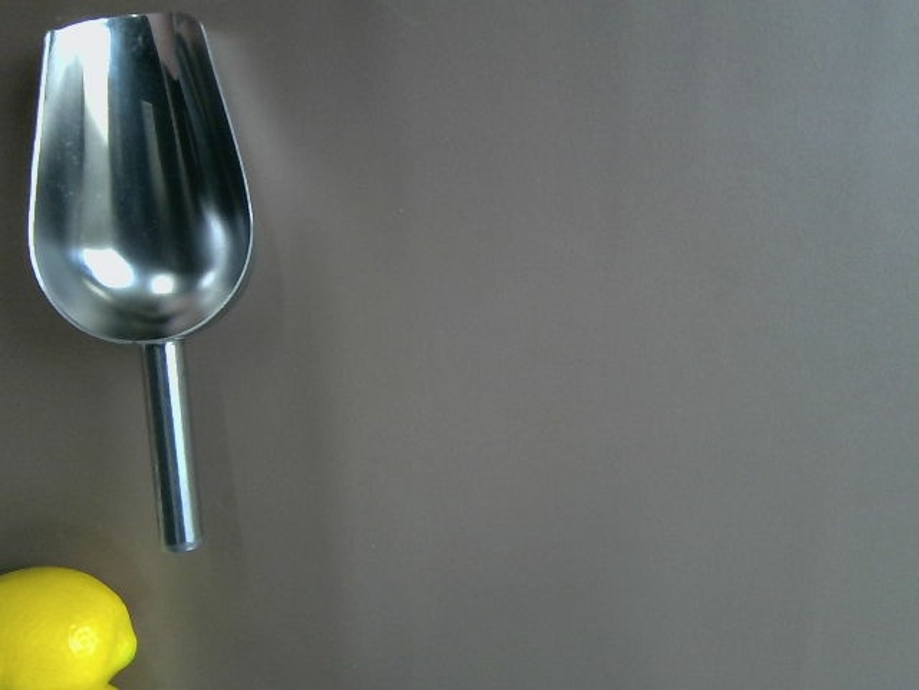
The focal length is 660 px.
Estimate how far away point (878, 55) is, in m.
0.309
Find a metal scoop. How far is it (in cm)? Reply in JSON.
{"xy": [138, 214], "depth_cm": 30.0}
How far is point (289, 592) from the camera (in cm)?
36.9
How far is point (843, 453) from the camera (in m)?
0.354
